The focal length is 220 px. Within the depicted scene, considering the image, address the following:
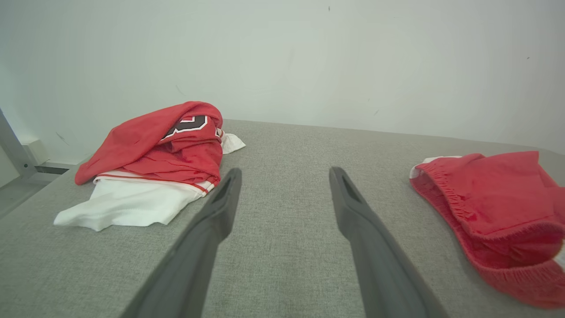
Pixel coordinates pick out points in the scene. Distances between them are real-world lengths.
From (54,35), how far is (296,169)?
0.823 metres

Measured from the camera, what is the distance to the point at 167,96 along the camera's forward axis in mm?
640

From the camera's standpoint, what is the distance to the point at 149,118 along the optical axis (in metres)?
0.285

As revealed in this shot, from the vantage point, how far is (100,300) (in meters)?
0.167

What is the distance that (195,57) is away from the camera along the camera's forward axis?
0.583 meters

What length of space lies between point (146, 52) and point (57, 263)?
600mm

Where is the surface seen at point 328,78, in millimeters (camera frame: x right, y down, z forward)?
(132, -255, 596)

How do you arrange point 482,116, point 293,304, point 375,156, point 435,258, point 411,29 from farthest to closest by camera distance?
point 482,116 → point 411,29 → point 375,156 → point 435,258 → point 293,304

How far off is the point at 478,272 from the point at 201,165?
1.042 feet

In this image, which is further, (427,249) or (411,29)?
(411,29)

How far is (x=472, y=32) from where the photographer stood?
0.519m

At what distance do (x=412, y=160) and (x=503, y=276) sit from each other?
21.8cm

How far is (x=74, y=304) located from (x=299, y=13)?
2.153ft

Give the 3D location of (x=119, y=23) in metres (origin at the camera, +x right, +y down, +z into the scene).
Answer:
(-0.440, -0.395, 0.545)

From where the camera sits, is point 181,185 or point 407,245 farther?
point 181,185

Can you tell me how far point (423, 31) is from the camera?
0.527 m

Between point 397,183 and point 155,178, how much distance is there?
327mm

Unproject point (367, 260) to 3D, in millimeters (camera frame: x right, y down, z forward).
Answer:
(28, 30, 68)

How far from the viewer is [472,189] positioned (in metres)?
0.261

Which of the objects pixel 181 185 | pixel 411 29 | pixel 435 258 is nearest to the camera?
pixel 435 258

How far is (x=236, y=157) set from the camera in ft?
1.094

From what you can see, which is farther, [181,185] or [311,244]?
[181,185]

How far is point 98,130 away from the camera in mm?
704
